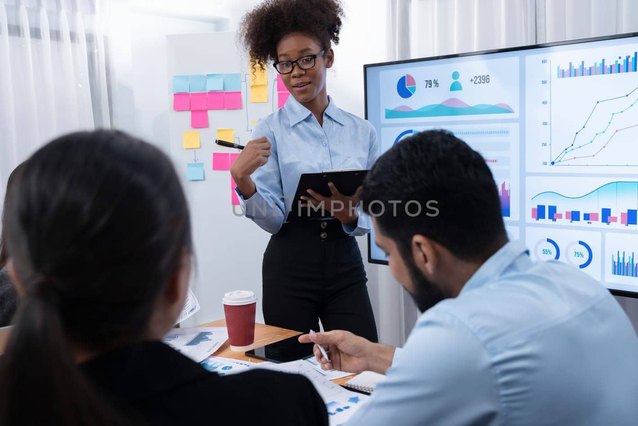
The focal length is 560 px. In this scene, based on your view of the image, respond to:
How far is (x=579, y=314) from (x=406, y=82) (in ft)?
6.51

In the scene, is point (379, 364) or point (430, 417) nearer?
point (430, 417)

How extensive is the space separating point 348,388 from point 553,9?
6.41 feet

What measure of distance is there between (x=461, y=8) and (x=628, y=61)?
34.6 inches

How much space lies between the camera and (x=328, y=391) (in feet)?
4.11

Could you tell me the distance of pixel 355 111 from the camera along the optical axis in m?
3.22

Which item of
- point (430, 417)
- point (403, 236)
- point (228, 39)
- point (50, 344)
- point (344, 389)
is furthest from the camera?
point (228, 39)

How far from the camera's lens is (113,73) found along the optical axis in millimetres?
3341

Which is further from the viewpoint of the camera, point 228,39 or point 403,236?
point 228,39

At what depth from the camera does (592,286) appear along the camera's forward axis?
93cm

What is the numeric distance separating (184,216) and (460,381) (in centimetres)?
44

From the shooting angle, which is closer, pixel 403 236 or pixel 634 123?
pixel 403 236

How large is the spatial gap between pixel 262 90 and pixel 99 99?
98cm

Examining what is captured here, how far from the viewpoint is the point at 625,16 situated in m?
2.21

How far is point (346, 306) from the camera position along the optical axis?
2.05 m

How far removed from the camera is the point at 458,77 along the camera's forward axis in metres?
2.52

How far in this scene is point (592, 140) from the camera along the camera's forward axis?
2.19 meters

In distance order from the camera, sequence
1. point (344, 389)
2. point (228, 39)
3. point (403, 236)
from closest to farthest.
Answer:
point (403, 236) < point (344, 389) < point (228, 39)

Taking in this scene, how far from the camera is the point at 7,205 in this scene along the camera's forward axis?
638 mm

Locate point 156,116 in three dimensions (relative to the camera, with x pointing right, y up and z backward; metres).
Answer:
(-1.03, 0.62, -3.59)

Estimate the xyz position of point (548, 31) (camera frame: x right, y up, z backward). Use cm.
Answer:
(100, 79, -242)

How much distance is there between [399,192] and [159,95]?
2936mm

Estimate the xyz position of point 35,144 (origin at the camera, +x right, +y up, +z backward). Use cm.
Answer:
(-156, 37, -312)
